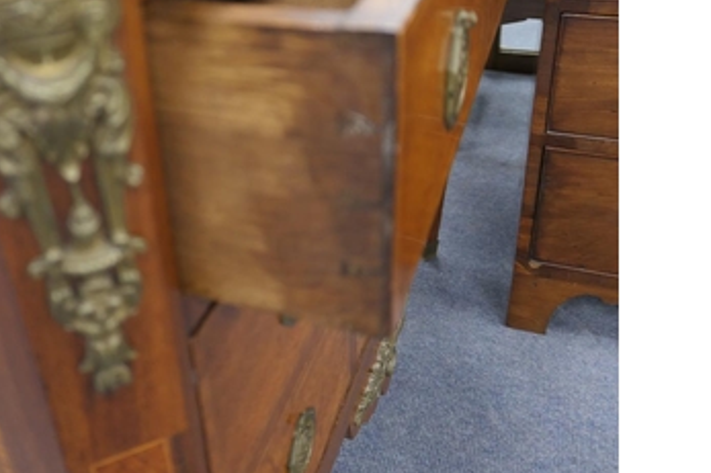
The brass drawer handle @ (x=457, y=66) vs the gilt brass mask mount @ (x=56, y=132), which is nearer the lens?
=> the gilt brass mask mount
Tell me how far into the scene the drawer side panel @ (x=275, y=162) sits, measured from the camera. (in cm)
=> 46.0 cm
I need the actual distance from the gilt brass mask mount @ (x=56, y=132) to the brass drawer handle @ (x=457, y=66), not the on-screen one. (in cm)
=> 24.3 cm
i need the depth for point (x=300, y=181)
(in cm)
=> 45.9 cm
Between the drawer side panel @ (x=275, y=162) and point (x=56, y=95), how far is it (cm)?
=> 10.7 cm
Please report the distance between the lens and point (x=56, y=95). (in cm)
=> 40.6 cm
From the camera, how far is point (x=97, y=363) (cm)?
=> 48.4 cm
